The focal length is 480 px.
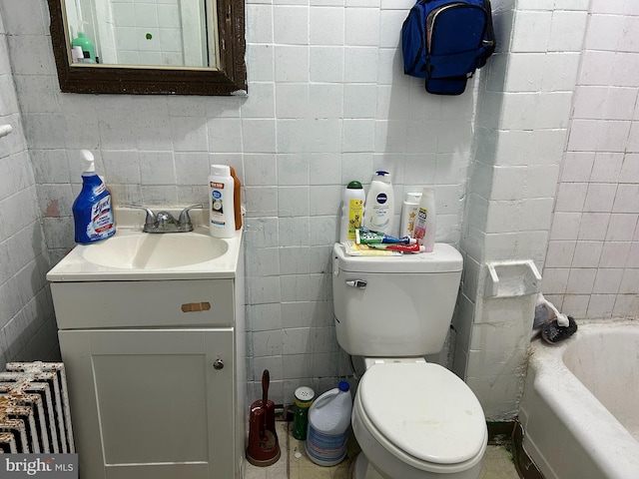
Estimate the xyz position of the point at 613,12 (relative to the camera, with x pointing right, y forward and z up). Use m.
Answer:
(0.94, 1.54, 0.73)

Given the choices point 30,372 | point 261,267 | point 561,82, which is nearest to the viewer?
point 30,372

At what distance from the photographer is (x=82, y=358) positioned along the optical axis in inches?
50.6

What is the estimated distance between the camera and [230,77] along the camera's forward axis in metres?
1.46

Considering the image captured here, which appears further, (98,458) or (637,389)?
(637,389)

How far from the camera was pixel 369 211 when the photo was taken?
1646 millimetres

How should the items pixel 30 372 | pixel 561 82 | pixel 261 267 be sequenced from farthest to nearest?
pixel 261 267 > pixel 561 82 > pixel 30 372

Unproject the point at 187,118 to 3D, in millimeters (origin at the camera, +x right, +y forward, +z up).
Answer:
(-418, 1514, 383)

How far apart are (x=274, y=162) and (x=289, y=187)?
0.32ft

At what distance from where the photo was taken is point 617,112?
5.38 ft

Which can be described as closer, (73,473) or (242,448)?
(73,473)

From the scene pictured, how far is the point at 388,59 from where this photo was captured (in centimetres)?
153

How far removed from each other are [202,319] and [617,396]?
5.32ft

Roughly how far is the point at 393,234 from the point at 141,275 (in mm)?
890

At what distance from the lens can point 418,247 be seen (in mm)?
1606

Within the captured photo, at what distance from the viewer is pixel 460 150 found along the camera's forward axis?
1.65 meters

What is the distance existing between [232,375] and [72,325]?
1.44 ft

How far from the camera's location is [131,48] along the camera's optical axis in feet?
4.72

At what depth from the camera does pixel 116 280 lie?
1211 millimetres

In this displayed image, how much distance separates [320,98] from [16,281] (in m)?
1.07

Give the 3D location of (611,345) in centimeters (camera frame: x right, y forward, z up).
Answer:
(113, 186, -41)

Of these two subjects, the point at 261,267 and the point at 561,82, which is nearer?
the point at 561,82

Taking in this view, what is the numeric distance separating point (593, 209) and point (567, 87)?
0.52 metres
